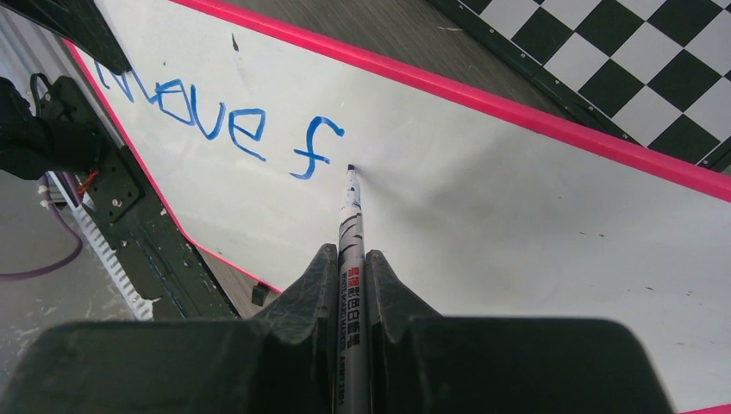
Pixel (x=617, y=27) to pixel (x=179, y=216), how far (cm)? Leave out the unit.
42.7
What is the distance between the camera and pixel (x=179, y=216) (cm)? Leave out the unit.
37.4
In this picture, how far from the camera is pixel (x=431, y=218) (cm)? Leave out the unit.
19.0
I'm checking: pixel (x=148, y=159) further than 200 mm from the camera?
Yes.
